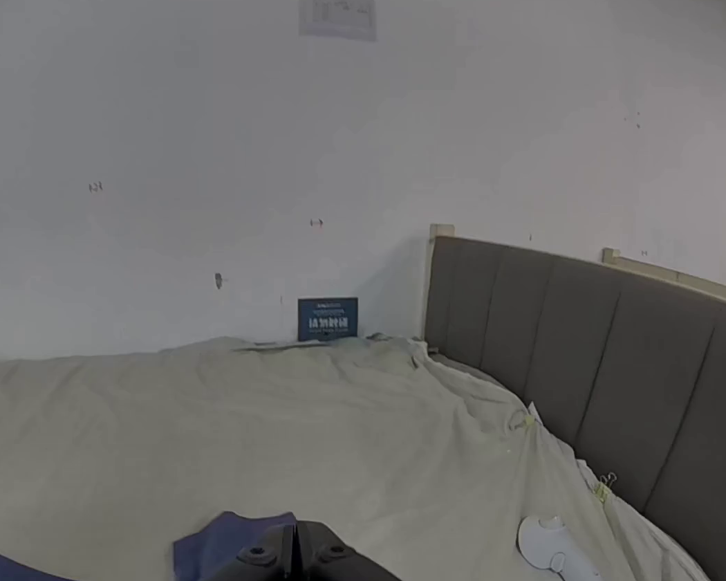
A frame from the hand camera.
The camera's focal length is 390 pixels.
(1) Depth estimate for pixel (572,535), please.
Solution: roughly 0.367 m
(2) what is distance of pixel (184,290) to the camera
Solution: roughly 0.999 m
(3) How much distance separates the camera from pixel (175,555)?
Solution: roughly 0.303 m
(4) Checking: how far is pixel (529,176) from my camera right now?
Solution: roughly 1.254 m
